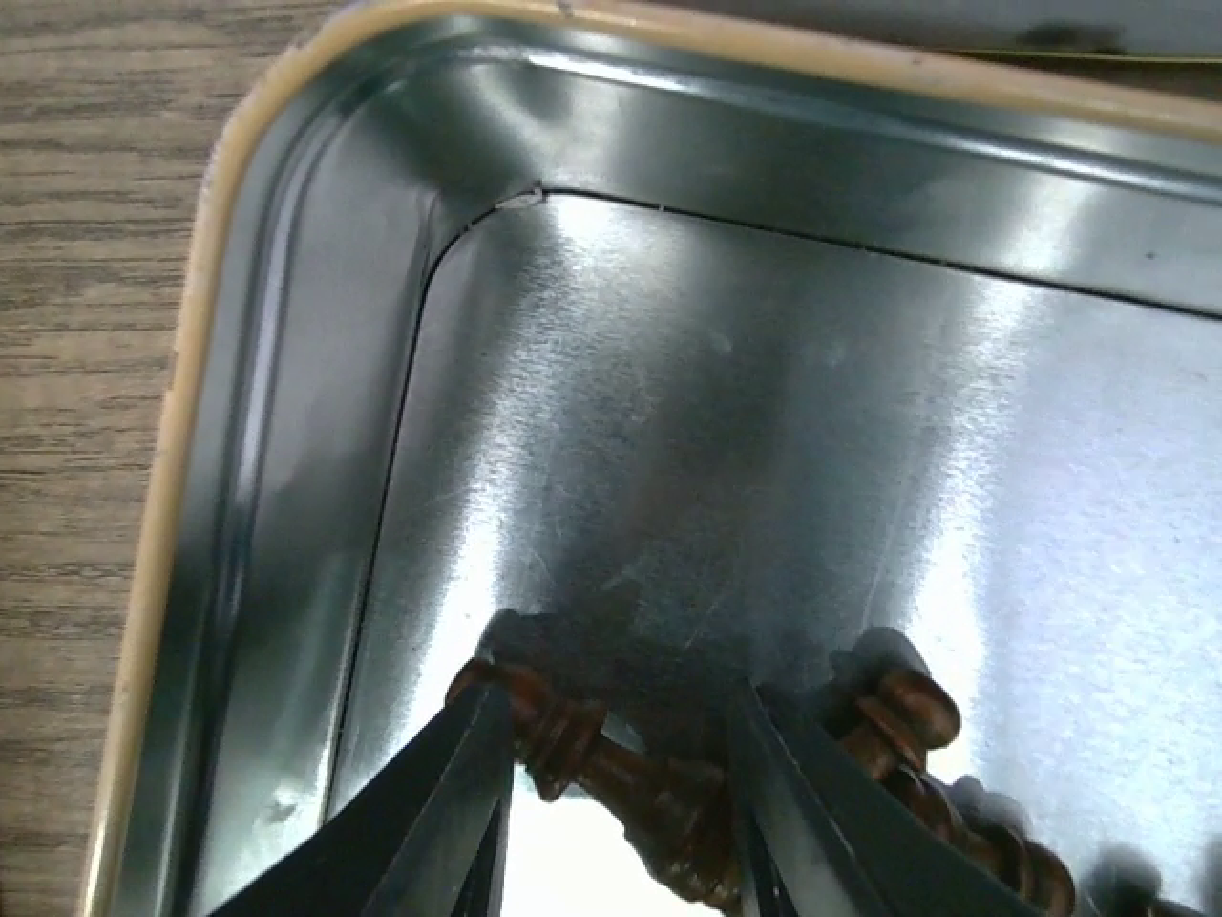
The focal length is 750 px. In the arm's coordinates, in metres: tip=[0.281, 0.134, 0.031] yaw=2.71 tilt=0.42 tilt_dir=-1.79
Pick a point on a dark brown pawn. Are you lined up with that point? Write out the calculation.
Dark brown pawn: pixel (909, 717)
Going straight down, the gripper lands at: (628, 687)
Gap right in the picture ≈ 0.039 m
Gap up in the picture ≈ -0.001 m
Picture right, in the arm's axes = (cos(yaw), sin(yaw)) = (cos(2.71), sin(2.71)) = (-0.908, 0.418)
Picture up, in the arm's axes = (-sin(yaw), cos(yaw)) = (-0.418, -0.908)
Move = gap right · picture right + gap up · picture up = 0.039 · (-0.908, 0.418) + (-0.001) · (-0.418, -0.908) = (-0.035, 0.017) m
New position = tip + move = (0.281, 0.134) + (-0.035, 0.017) = (0.246, 0.151) m
Distance to move = √((-0.035)² + 0.017²) = 0.039 m
Lined up (within 0.02 m)? 0.039 ≥ 0.02, so no
